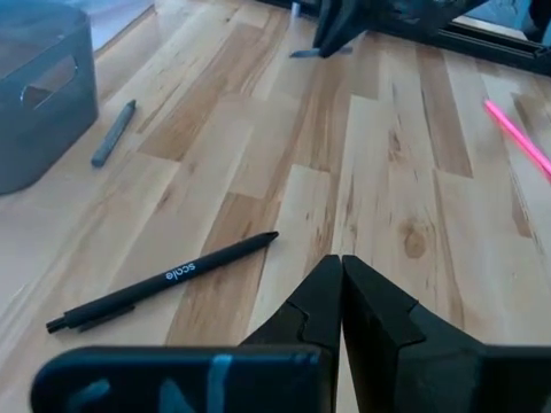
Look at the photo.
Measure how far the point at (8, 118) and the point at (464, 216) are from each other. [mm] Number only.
340
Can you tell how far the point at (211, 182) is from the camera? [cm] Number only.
30
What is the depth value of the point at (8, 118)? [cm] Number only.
24
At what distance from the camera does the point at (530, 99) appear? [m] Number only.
0.48
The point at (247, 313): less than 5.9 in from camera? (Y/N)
N.
